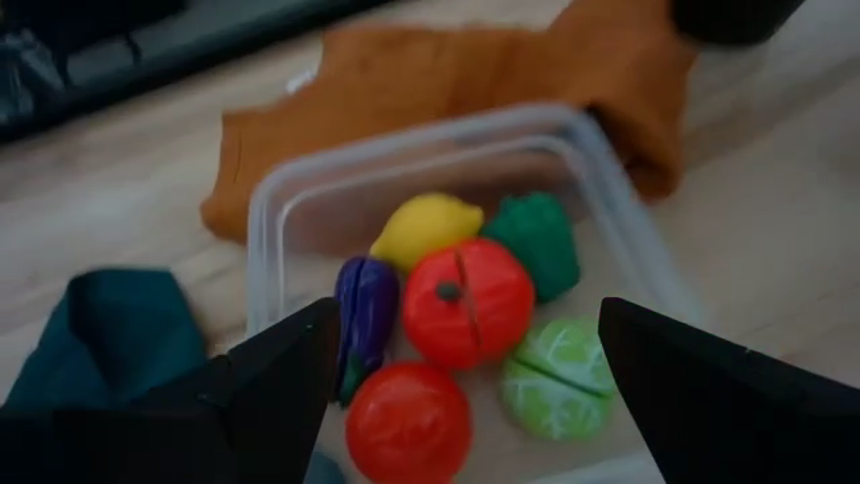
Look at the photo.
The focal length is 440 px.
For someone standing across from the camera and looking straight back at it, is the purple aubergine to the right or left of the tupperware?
right
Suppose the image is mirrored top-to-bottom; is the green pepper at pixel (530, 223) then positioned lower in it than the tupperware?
no
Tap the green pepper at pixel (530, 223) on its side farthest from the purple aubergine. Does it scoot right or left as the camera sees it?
left
